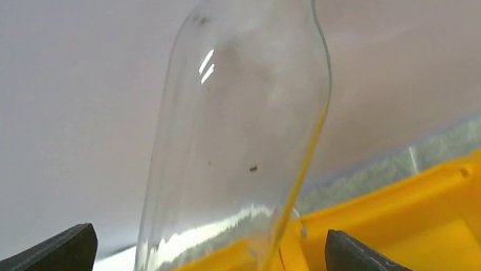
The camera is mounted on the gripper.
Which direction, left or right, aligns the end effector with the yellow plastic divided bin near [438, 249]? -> To line up with the yellow plastic divided bin near [438, 249], the gripper must shift right.
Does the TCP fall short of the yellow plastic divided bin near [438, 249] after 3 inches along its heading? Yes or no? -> no
